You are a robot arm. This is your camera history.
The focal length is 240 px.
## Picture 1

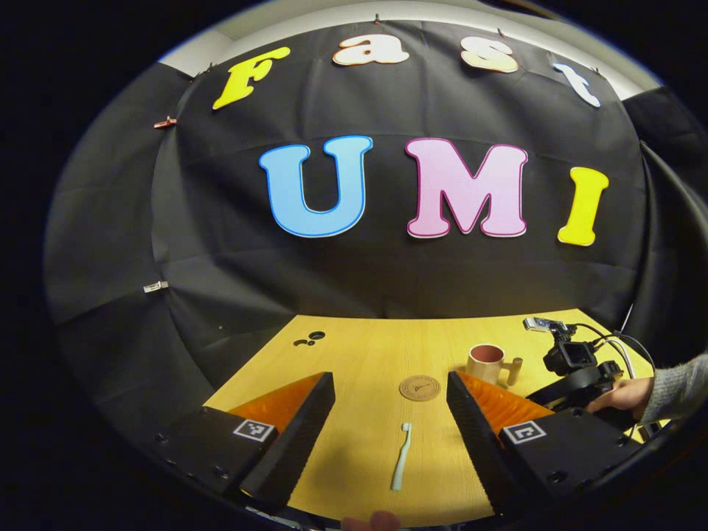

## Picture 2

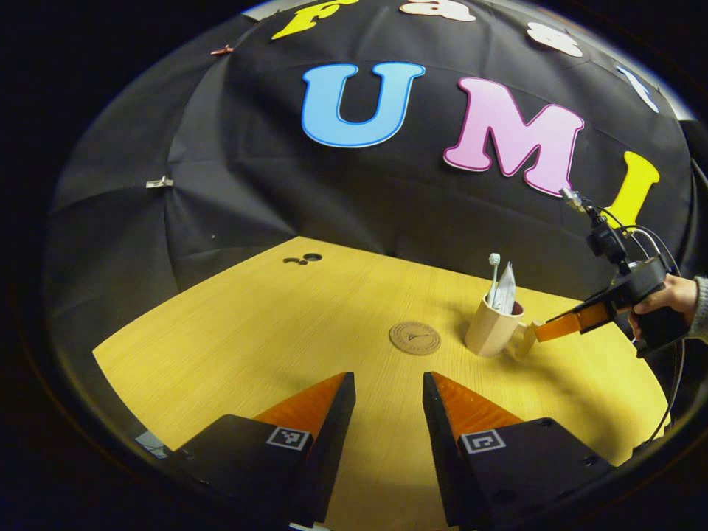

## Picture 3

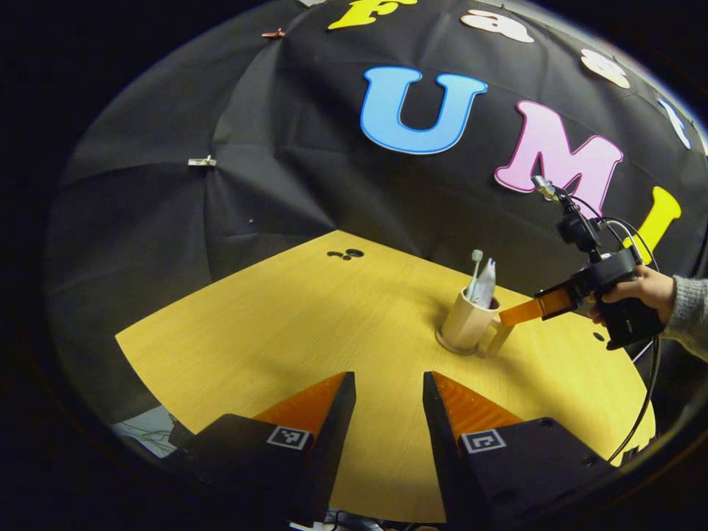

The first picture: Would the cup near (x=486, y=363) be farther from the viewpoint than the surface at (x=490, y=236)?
no
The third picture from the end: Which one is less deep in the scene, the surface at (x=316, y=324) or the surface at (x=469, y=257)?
the surface at (x=469, y=257)
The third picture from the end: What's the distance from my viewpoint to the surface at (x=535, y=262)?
0.575 meters
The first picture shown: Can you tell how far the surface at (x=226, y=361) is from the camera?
0.729 meters
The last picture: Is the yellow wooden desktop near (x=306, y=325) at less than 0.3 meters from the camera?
no
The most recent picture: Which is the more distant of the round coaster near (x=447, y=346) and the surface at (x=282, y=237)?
the surface at (x=282, y=237)
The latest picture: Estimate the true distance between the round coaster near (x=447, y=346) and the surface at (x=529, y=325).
0.290 meters
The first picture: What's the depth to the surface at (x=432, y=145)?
0.527 meters
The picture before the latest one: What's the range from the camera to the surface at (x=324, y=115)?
0.505 meters
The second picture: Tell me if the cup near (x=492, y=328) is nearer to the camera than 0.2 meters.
no
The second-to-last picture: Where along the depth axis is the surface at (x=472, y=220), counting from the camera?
0.537 meters
